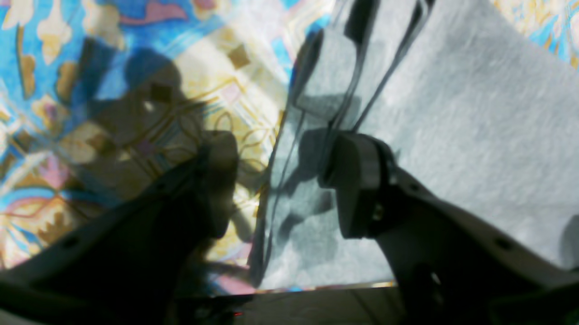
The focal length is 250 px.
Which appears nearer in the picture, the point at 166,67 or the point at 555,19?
the point at 166,67

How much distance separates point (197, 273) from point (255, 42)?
0.13 meters

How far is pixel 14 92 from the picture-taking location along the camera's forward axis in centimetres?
8.8

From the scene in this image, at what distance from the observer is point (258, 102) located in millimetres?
112

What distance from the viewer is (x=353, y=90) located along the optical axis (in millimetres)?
120

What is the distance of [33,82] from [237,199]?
0.300 ft

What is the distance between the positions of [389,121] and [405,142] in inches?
0.75

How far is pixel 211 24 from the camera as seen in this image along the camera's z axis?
0.311 feet

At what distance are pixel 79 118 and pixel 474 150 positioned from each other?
0.21 metres

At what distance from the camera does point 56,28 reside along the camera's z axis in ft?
0.28

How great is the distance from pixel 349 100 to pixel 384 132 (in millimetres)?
31

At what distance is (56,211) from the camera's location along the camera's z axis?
10.8 cm

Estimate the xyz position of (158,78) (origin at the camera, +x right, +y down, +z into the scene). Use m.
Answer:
(-0.054, -0.034, 0.097)

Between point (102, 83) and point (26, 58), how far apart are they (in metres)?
0.02

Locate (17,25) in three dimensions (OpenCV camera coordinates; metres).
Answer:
(-0.095, -0.048, 0.081)

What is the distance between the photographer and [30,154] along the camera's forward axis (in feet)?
0.32

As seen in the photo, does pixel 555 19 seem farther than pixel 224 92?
Yes

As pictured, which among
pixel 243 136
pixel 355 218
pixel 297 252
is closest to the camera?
pixel 355 218

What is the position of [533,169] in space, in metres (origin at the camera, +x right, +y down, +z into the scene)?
(0.169, 0.003, 0.171)

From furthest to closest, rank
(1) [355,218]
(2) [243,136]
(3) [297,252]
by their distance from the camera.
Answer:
(3) [297,252]
(2) [243,136]
(1) [355,218]

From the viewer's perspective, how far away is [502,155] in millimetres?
164

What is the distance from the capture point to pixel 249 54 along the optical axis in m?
0.10
